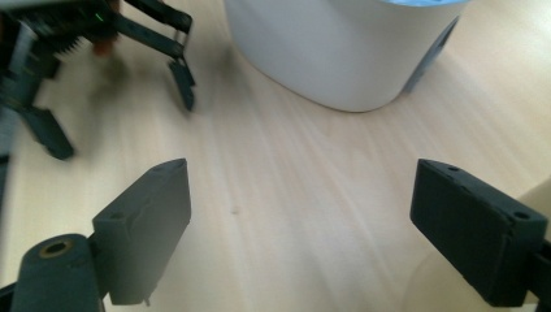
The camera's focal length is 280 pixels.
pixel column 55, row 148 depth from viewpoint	202 millimeters.
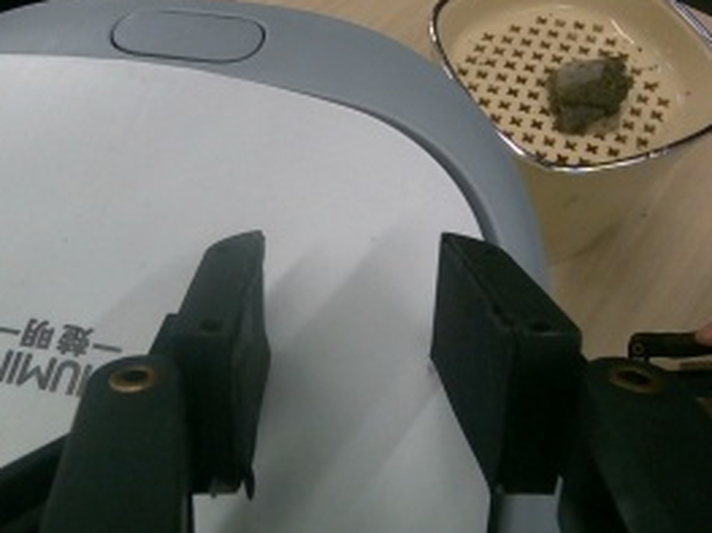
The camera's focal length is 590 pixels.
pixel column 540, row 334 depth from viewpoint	75 millimeters.
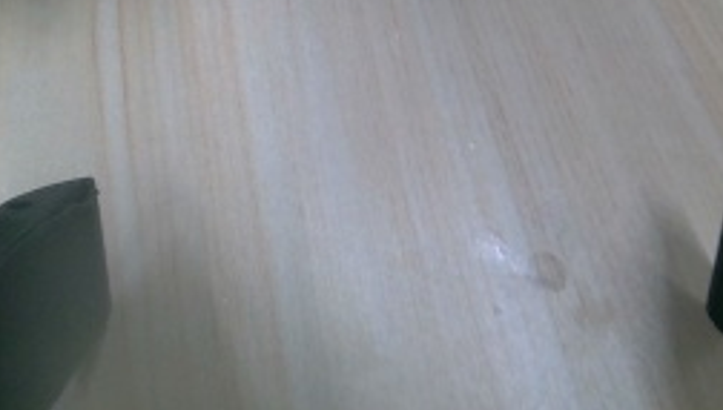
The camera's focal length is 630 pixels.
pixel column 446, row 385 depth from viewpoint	94 millimeters.
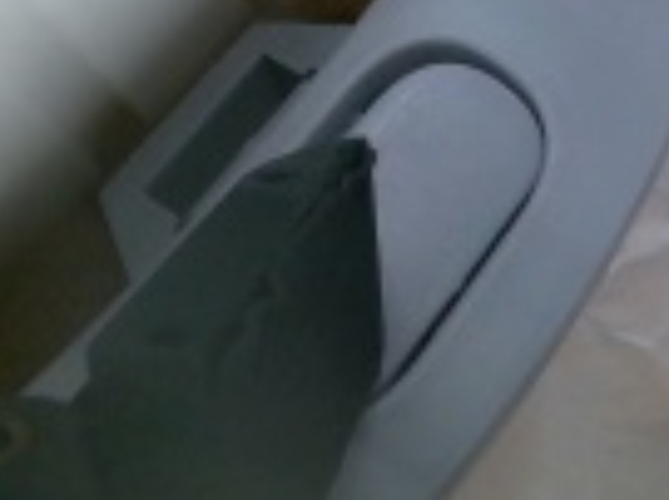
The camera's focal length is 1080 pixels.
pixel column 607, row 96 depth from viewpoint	116 millimeters.
